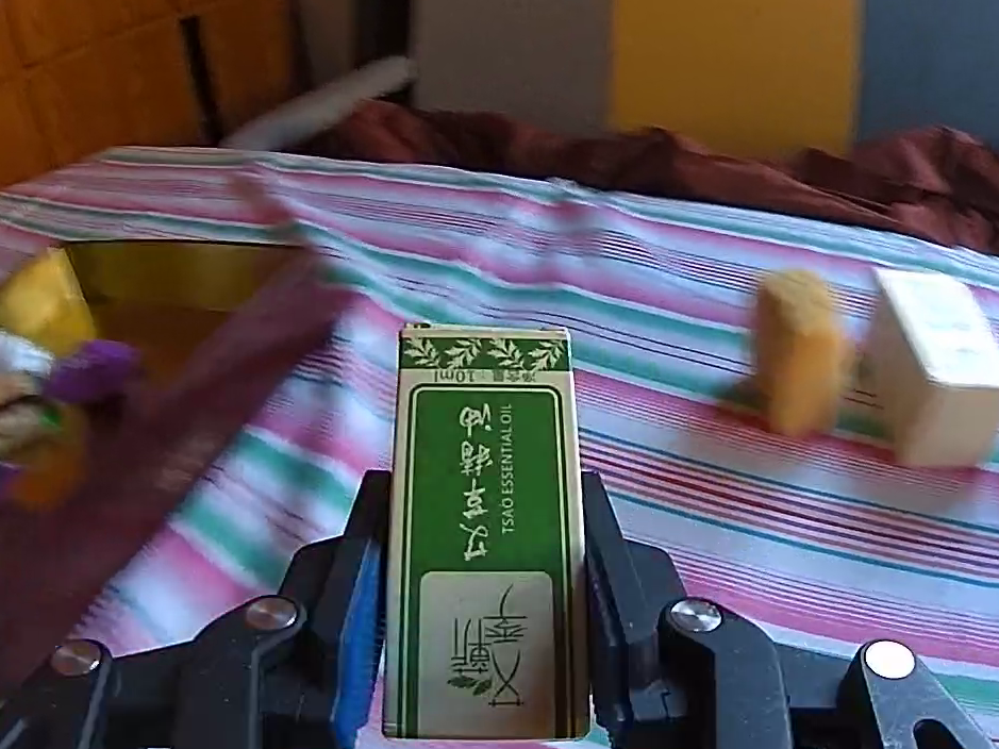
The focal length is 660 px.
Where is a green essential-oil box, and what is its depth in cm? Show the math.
Position in the image: (483, 555)
Opposite edges: (390, 531), (582, 534)
Span in pixels = √((582 - 390)² + (534 - 531)²) = 192 px
Real span ≈ 2.9 cm
Distance = focal length · real span / span in pixels = 660 · 2.9 / 192 = 10.0 cm
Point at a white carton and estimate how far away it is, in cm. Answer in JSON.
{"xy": [945, 378], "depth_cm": 22.3}
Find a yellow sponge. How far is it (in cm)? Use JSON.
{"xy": [802, 353], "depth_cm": 24.3}
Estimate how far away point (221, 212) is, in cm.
56.3
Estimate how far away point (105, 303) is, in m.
0.448
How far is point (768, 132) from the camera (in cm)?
87.5
